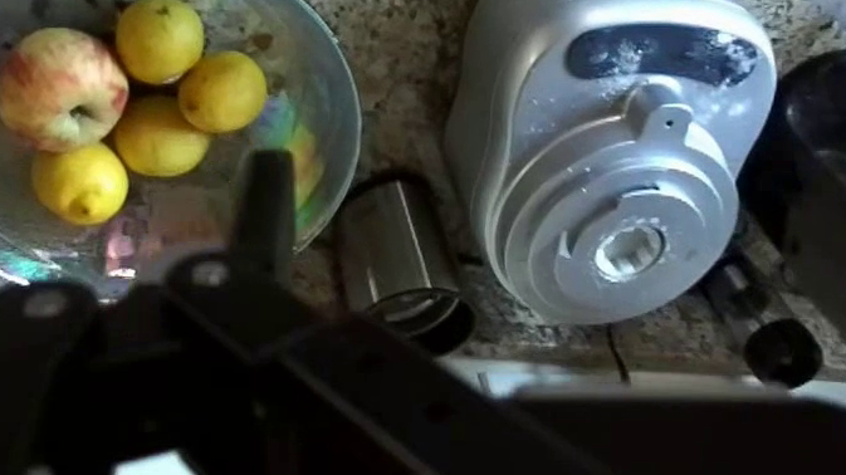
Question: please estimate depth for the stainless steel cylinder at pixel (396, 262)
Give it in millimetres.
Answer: 701

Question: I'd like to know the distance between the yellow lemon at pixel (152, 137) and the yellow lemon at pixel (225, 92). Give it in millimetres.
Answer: 63

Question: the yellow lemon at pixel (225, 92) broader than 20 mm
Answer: Yes

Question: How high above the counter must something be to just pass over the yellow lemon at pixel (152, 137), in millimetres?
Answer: 65

